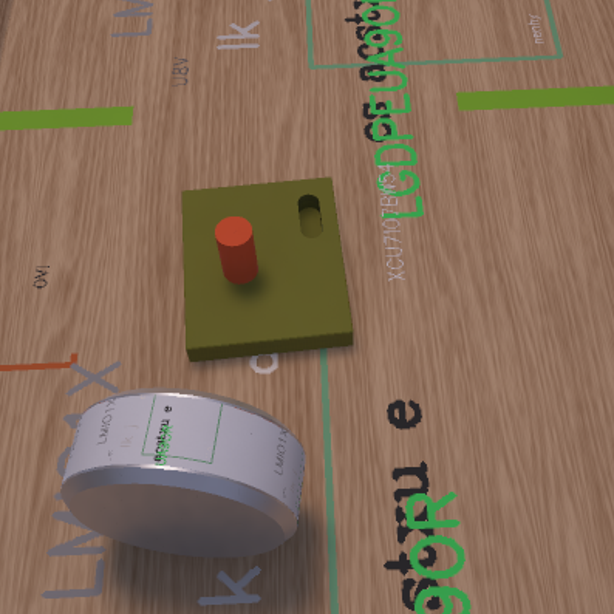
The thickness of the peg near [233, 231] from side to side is 1.6 centimetres.
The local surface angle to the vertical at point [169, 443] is 87°.
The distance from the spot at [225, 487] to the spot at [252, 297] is 13.4 centimetres.
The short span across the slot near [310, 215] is 1.0 centimetres.
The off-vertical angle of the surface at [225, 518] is 0°.
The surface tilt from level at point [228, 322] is 0°.
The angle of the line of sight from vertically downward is 33°.
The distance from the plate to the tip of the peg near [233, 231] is 2.9 centimetres.
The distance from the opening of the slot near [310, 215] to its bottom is 1.0 centimetres.
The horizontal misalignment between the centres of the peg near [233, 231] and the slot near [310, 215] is 4.4 centimetres.
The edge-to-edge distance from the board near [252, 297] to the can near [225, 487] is 5.4 centimetres.
